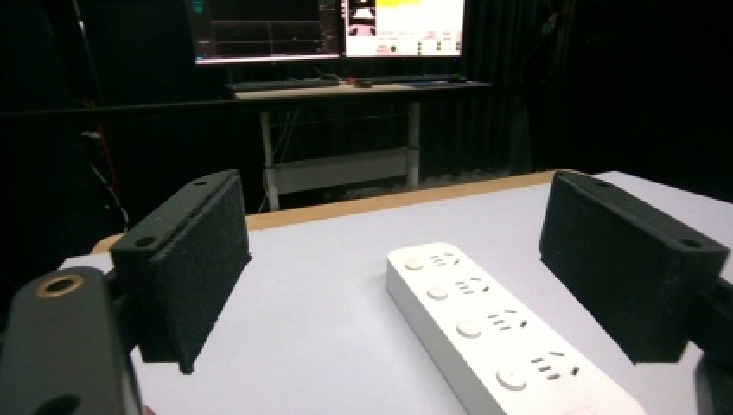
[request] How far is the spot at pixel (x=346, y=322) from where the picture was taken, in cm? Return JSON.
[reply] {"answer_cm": 30.0}
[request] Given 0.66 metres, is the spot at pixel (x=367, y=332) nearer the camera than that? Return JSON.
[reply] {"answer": true}
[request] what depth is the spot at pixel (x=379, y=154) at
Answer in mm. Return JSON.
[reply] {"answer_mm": 2055}
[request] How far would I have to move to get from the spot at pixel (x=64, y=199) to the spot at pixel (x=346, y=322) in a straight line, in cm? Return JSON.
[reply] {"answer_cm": 134.2}
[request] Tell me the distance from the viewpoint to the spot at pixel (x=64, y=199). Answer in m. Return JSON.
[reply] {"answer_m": 1.218}
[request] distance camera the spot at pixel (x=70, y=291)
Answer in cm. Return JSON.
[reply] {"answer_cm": 6.3}
